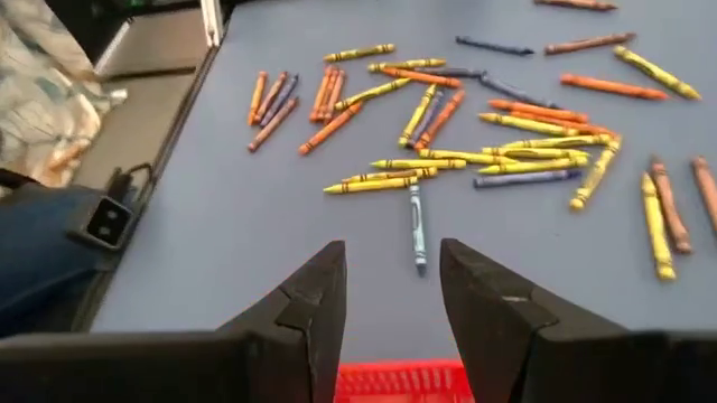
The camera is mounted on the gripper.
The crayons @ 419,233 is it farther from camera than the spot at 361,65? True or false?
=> False.
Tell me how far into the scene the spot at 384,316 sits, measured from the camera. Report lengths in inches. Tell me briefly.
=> I'd say 11.5 inches.
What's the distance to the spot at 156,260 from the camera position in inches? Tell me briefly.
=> 14.4 inches, roughly.
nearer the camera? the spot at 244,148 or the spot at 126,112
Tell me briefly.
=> The spot at 244,148 is closer to the camera.
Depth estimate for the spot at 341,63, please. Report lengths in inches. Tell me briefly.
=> Its depth is about 18.4 inches.
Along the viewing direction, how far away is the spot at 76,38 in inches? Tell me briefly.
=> Looks like 72.7 inches.
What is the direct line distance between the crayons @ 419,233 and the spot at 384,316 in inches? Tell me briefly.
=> Estimated: 3.0 inches.
